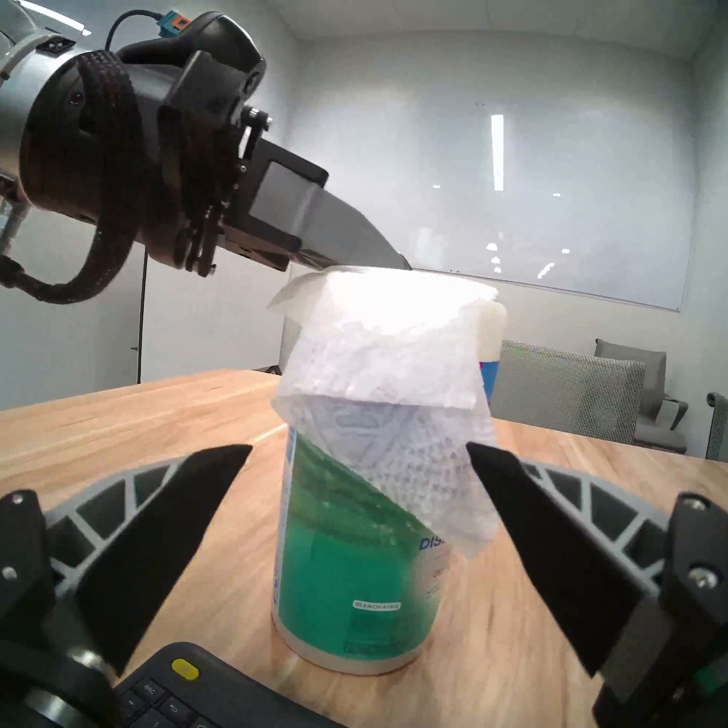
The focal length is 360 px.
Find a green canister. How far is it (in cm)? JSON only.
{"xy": [349, 560], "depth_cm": 15.9}
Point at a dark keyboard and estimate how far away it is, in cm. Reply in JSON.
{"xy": [177, 682], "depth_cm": 13.4}
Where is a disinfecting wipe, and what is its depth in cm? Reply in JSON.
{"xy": [379, 366], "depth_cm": 12.7}
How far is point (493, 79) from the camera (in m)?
2.219
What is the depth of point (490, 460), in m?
0.095
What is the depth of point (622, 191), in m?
2.004
